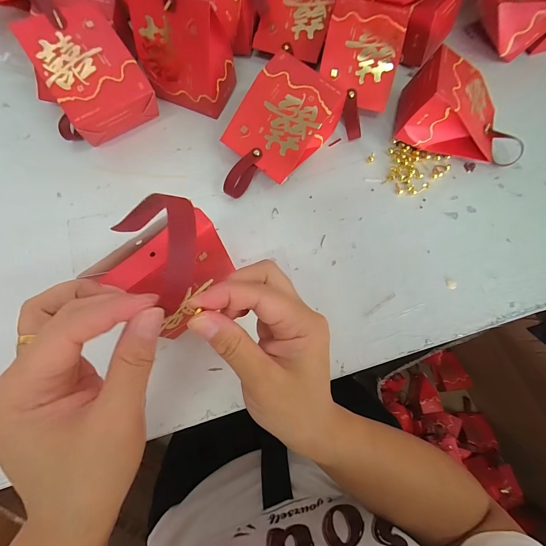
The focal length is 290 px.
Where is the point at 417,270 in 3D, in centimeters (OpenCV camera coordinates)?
(15.3, -0.3, 30.8)

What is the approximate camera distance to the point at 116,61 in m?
0.287

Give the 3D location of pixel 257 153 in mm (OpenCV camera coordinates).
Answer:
(-16, -129, 313)

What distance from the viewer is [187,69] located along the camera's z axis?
309 mm

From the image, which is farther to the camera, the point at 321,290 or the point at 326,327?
the point at 321,290

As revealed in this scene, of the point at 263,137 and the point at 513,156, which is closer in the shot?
the point at 263,137

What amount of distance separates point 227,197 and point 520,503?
1.159 m

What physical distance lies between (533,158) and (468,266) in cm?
19.5

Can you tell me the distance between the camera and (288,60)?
0.299 meters

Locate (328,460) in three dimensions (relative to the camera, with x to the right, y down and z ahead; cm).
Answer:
(3.3, 11.3, 17.5)

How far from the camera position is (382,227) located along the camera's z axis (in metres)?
0.321

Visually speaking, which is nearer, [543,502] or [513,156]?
[513,156]

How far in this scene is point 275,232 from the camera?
31.6cm

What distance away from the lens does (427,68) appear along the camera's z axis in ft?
1.044

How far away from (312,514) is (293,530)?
0.070 ft

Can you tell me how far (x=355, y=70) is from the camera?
33.2 cm

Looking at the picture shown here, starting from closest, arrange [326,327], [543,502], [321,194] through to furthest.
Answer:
[326,327], [321,194], [543,502]

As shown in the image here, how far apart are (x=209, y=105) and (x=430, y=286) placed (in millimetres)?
317

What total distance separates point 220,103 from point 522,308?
405mm

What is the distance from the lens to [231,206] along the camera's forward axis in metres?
0.323

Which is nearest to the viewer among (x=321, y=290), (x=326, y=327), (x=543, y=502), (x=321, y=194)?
(x=326, y=327)

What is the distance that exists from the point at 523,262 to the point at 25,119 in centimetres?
58.8

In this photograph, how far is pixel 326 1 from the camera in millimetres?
346
